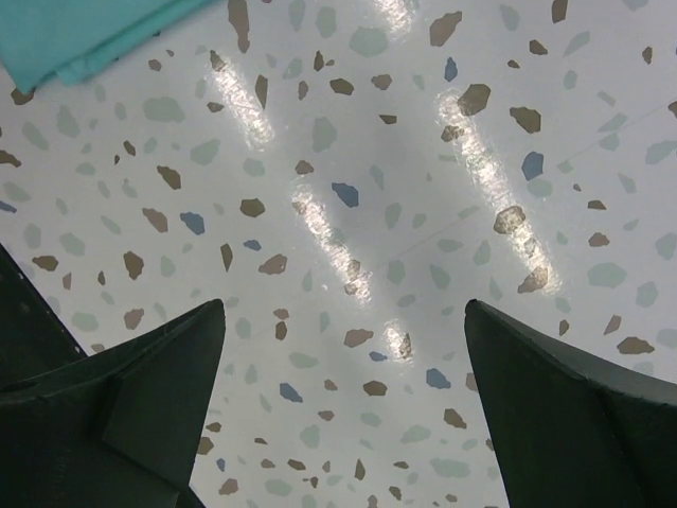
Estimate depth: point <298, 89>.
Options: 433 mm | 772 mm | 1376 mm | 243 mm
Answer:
243 mm
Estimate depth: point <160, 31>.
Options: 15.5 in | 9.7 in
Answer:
9.7 in
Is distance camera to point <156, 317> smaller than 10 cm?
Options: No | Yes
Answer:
No
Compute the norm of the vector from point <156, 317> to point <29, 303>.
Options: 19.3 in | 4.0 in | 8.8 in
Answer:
4.0 in
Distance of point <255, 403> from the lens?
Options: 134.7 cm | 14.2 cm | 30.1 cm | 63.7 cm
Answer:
30.1 cm
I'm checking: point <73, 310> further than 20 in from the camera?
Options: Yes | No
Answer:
No
